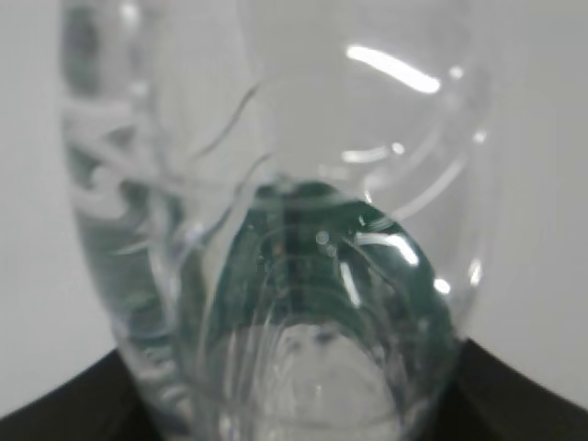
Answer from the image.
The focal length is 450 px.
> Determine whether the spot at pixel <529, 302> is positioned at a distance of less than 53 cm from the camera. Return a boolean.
true
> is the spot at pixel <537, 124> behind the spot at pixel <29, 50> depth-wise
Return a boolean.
false
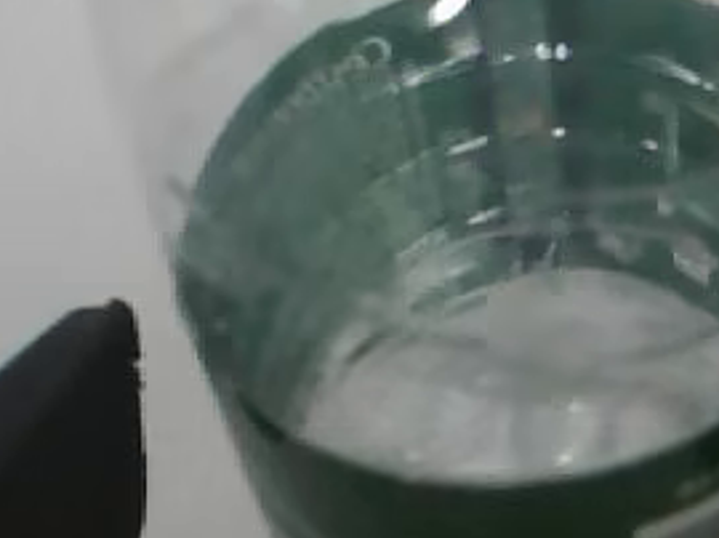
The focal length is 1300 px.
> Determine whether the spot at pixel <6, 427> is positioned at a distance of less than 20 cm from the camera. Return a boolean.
true
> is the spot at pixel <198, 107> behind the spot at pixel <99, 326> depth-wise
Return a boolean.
true
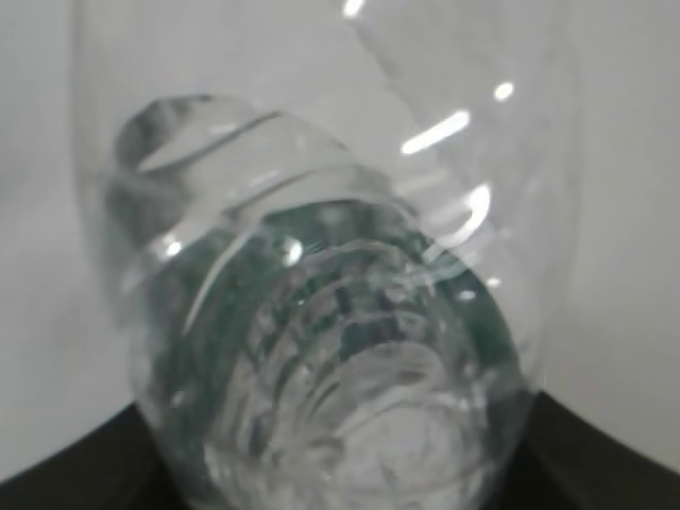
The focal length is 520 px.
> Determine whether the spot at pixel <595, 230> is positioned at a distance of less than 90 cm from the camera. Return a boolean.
true
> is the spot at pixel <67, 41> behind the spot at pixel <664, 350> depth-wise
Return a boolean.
false
